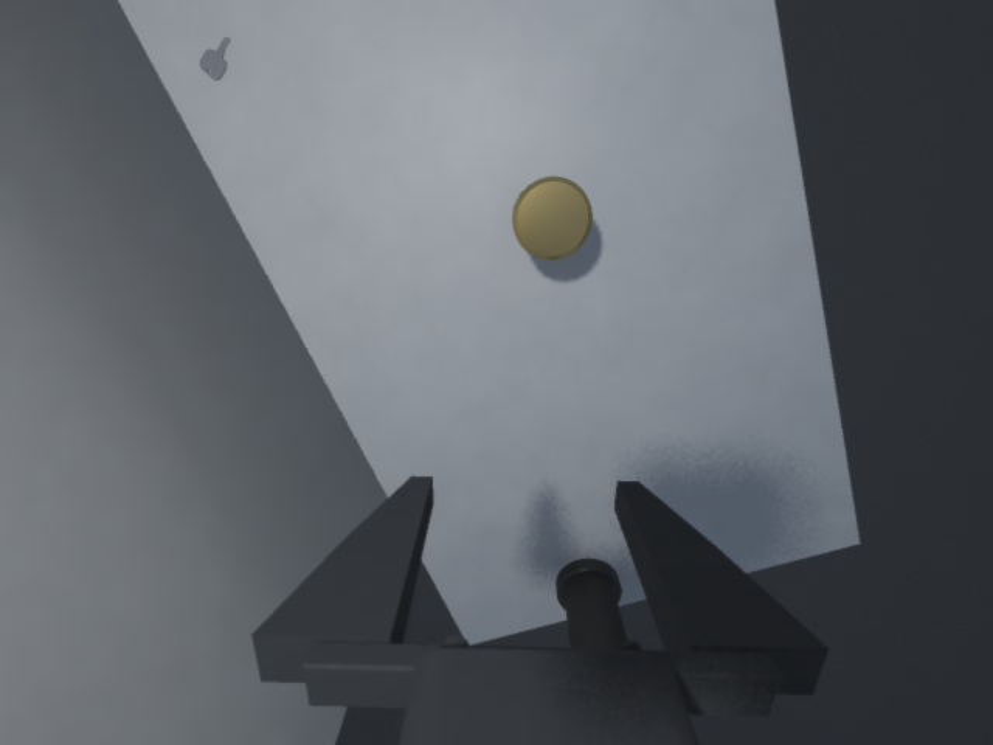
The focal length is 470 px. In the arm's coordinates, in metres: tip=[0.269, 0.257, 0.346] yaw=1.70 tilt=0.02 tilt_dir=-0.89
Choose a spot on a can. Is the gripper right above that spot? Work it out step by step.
Can: pixel (551, 218)
Going straight down, the gripper lands at: (516, 289)
Gap right in the picture ≈ 0.026 m
Gap up in the picture ≈ 0.080 m
Picture right, in the arm's axes = (cos(yaw), sin(yaw)) = (cos(1.70), sin(1.70)) = (-0.129, 0.992)
Picture up, in the arm's axes = (-sin(yaw), cos(yaw)) = (-0.992, -0.129)
Move = gap right × picture right + gap up × picture up = 0.026 × (-0.129, 0.992) + 0.080 × (-0.992, -0.129) = (-0.083, 0.015) m
New position = tip + move = (0.269, 0.257) + (-0.083, 0.015) = (0.186, 0.272) m
Length of the move = √((-0.083)² + 0.015²) = 0.084 m
Lined up (within 0.02 m)? 0.084 ≥ 0.02, so no
